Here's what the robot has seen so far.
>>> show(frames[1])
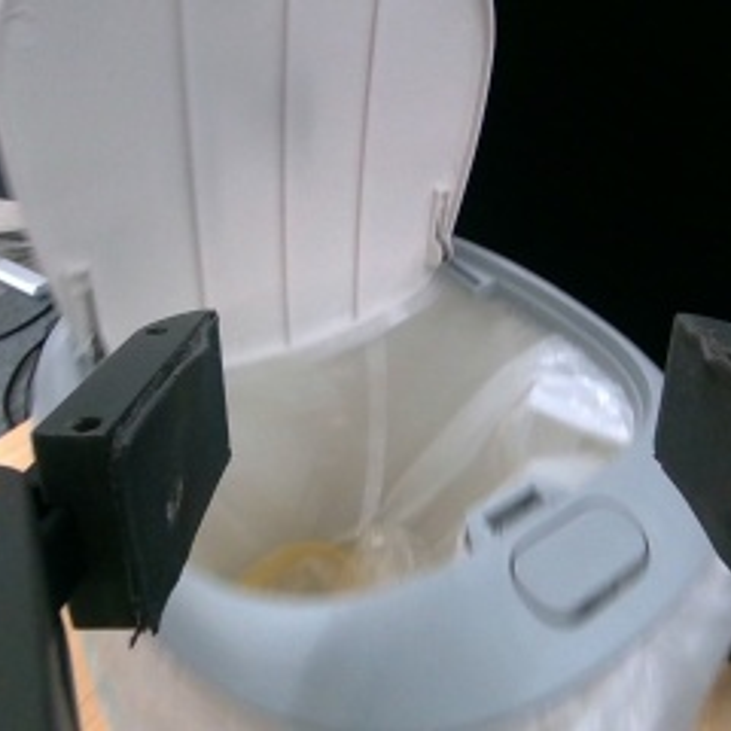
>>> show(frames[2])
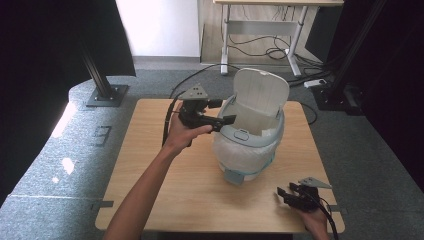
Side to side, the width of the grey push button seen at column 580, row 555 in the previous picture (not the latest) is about 20 mm.
